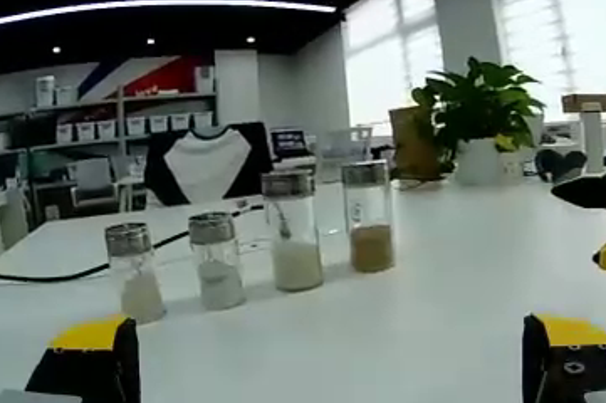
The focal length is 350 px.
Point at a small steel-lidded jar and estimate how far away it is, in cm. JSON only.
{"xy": [212, 235], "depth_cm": 30.3}
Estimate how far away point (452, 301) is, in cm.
28.9
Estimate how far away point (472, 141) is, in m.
0.906
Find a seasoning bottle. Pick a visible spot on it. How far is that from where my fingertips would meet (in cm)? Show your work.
Where the fingertips would meet: at (326, 302), depth ≈ 12.4 cm
Seasoning bottle: at (286, 190), depth ≈ 33.8 cm
Forward = object depth − fingertip depth = 33.8 − 12.4 = 21.4 cm
Right of the fingertips ≈ -4.3 cm
Down from the fingertips ≈ -2.8 cm
Straight-line distance = √(forward² + right² + down²) = √(21.4² + (-4.3)² + (-2.8)²) = 22.0 cm
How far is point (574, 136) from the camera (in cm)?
157.2
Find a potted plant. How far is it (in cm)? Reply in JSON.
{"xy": [477, 111], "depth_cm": 91.6}
